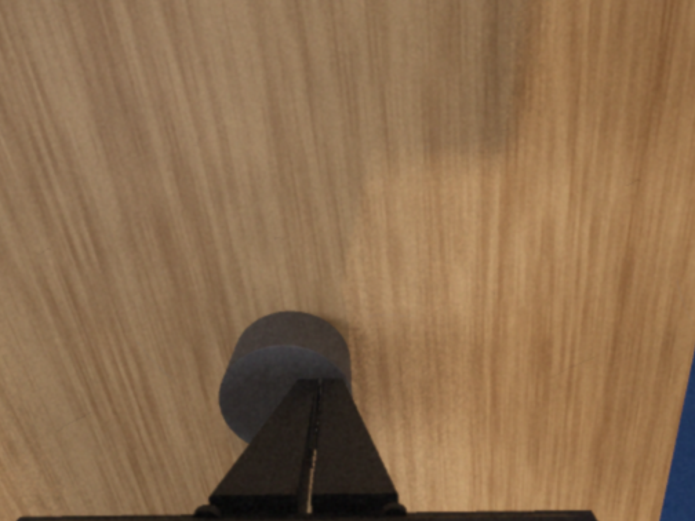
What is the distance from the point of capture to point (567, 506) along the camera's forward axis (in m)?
0.189

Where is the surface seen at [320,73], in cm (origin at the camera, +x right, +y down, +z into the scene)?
(-0.8, -5.3, 12.5)

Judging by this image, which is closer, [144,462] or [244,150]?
[244,150]

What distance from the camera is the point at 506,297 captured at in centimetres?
15.2

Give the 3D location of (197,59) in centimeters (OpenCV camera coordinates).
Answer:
(-4.1, -5.6, 12.3)

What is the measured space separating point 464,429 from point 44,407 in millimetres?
158

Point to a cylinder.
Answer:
(279, 367)

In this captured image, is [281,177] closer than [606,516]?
Yes

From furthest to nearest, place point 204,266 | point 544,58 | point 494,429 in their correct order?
point 494,429
point 204,266
point 544,58

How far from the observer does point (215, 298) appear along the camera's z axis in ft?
0.489

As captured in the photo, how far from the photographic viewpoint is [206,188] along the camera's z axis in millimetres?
135

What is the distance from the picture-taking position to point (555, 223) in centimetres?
14.2

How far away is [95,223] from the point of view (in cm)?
13.9

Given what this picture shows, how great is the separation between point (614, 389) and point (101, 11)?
0.685 ft

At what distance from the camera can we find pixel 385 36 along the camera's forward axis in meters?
0.122

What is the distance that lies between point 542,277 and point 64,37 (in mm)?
160

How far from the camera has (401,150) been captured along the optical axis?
13.3 cm

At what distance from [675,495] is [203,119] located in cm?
24.0
